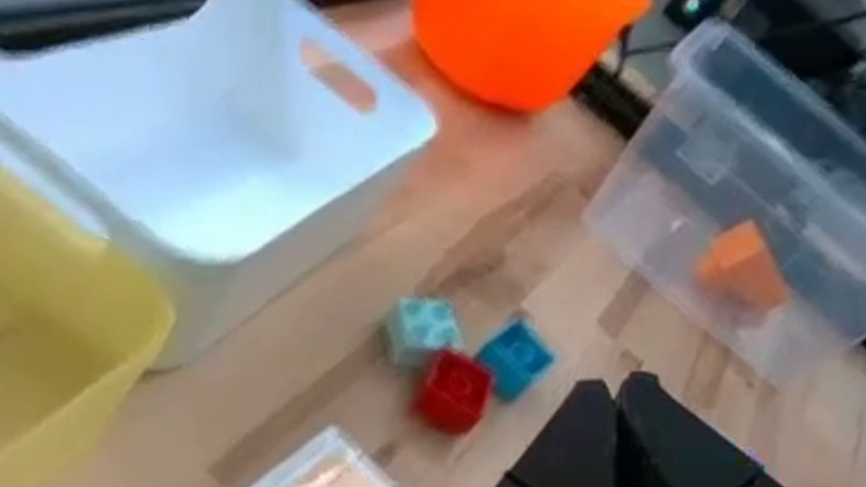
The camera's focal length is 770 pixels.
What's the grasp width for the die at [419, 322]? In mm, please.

38 millimeters

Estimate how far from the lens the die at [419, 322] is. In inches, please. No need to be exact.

15 inches

